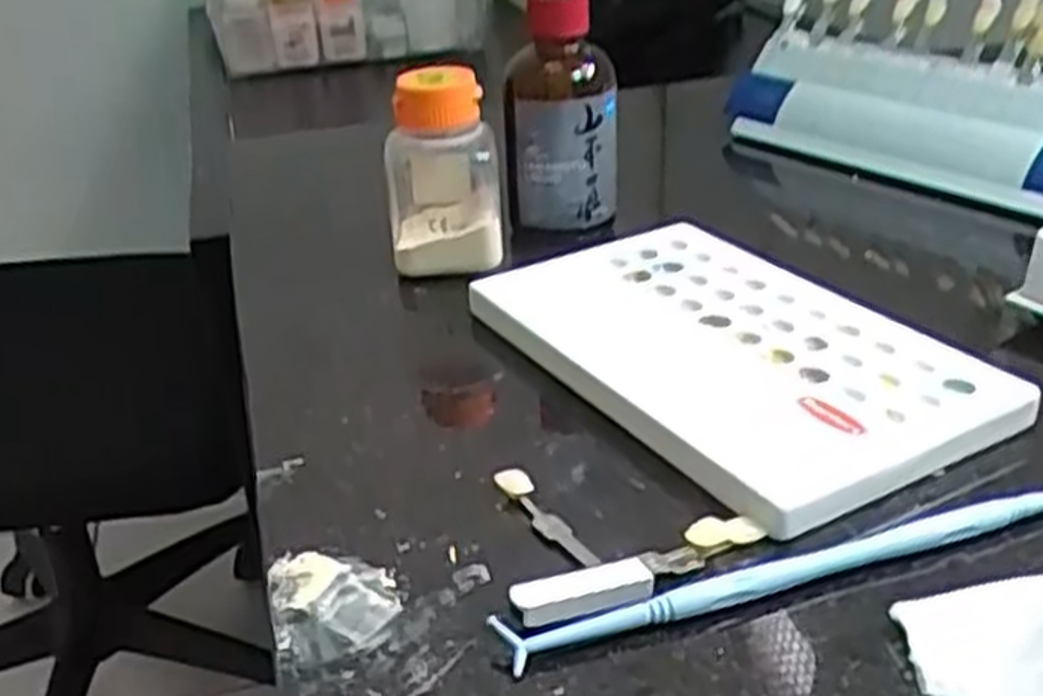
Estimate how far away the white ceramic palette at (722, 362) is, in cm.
33.5
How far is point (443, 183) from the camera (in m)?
0.39
